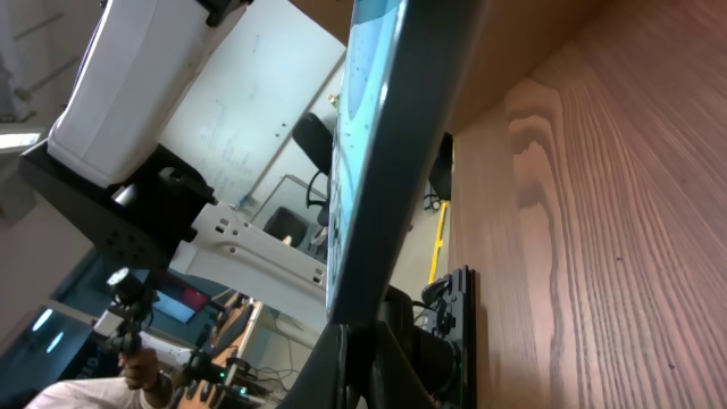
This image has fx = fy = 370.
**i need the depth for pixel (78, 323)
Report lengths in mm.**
about 3480 millimeters

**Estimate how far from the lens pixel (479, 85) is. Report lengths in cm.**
about 73.9 centimeters

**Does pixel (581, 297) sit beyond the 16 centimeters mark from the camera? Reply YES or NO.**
YES

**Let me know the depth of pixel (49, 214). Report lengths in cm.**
about 350.9 centimeters

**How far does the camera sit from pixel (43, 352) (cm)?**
about 331.6 centimeters

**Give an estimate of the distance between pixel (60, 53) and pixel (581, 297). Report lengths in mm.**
about 3668 millimeters

